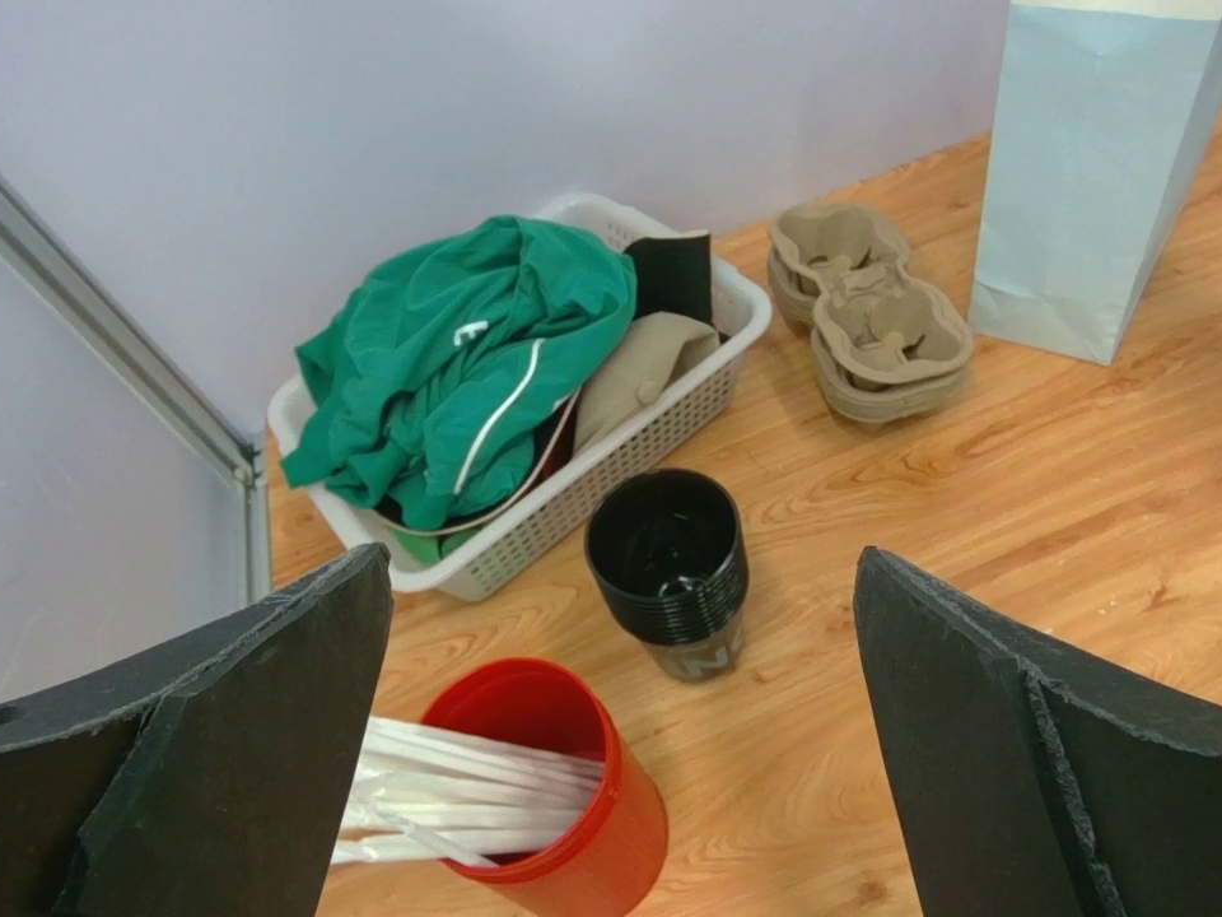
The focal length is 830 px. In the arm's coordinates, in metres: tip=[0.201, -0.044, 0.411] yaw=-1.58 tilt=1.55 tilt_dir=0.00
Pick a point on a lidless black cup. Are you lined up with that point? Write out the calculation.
Lidless black cup: at (667, 558)
Spot straight below the gripper: below the image
Gap right in the image: about -0.049 m
Gap up in the image: about 0.208 m
Image right, in the arm's axes = (cos(yaw), sin(yaw)) = (cos(-1.58), sin(-1.58)) = (-0.009, -1.000)
Image up, in the arm's axes = (-sin(yaw), cos(yaw)) = (1.000, -0.009)
Move = gap right * image right + gap up * image up = -0.049 * (-0.009, -1.000) + 0.208 * (1.000, -0.009) = (0.208, 0.047) m
New position = tip + move = (0.201, -0.044) + (0.208, 0.047) = (0.409, 0.003) m
Distance to move = sqrt(0.208^2 + 0.047^2) = 0.213 m
Lined up (within 0.02 m)? 0.213 >= 0.02, so no
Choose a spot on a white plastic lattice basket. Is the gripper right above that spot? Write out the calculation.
White plastic lattice basket: at (554, 507)
Spot straight below the gripper: below the image
Gap right in the image: about -0.131 m
Gap up in the image: about 0.267 m
Image right, in the arm's axes = (cos(yaw), sin(yaw)) = (cos(-1.58), sin(-1.58)) = (-0.009, -1.000)
Image up, in the arm's axes = (-sin(yaw), cos(yaw)) = (1.000, -0.009)
Move = gap right * image right + gap up * image up = -0.131 * (-0.009, -1.000) + 0.267 * (1.000, -0.009) = (0.268, 0.129) m
New position = tip + move = (0.201, -0.044) + (0.268, 0.129) = (0.469, 0.085) m
Distance to move = sqrt(0.268^2 + 0.129^2) = 0.297 m
Lined up (within 0.02 m)? 0.297 >= 0.02, so no
